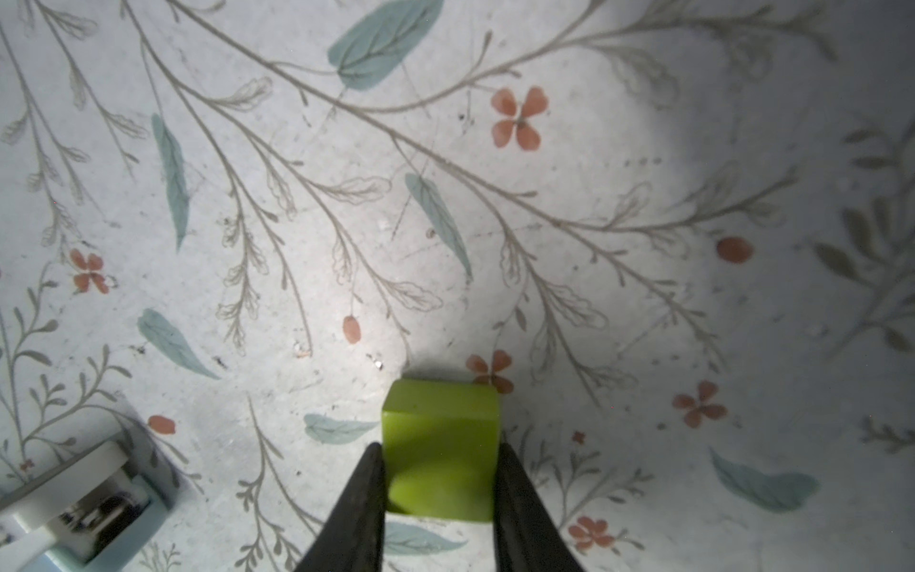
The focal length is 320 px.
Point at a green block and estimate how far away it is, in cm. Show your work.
Pixel: (440, 418)
Edges: (383, 444), (497, 454)
Span in the image = √((497 − 383)² + (454 − 444)²) = 114 px
Physical span ≈ 3.0 cm
Depth = focal length × physical span ÷ span in the image = 320 × 3.0 ÷ 114 = 8.4 cm
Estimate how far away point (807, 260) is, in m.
0.073
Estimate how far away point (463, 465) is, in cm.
8.3
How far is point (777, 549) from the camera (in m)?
0.090
